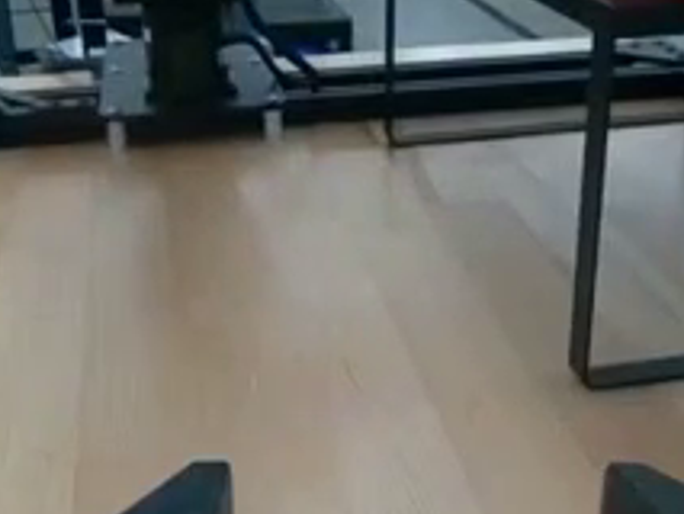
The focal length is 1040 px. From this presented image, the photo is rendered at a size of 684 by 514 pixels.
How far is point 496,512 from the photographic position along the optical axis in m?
0.35

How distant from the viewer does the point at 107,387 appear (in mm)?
435

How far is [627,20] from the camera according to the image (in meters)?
0.36

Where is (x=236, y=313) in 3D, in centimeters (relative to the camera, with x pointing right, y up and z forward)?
(-5.0, -2.7, 49.3)

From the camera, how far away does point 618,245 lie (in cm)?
55.3

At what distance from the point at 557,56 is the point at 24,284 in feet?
1.54

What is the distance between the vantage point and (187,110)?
2.383 feet

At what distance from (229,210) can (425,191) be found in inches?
4.65

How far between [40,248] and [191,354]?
0.493 ft

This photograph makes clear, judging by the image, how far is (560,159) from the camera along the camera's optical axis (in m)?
0.67

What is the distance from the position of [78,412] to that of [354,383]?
113 mm

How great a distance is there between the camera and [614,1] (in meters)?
0.37

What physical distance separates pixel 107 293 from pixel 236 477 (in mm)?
169

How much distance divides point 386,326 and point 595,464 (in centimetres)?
13.0

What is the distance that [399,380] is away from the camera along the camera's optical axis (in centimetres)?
43.6

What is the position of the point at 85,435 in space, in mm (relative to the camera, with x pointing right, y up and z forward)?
(-101, -70, 403)

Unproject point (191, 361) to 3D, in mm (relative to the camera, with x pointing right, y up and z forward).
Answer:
(-66, -46, 453)

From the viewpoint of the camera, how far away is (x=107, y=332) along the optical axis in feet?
1.57
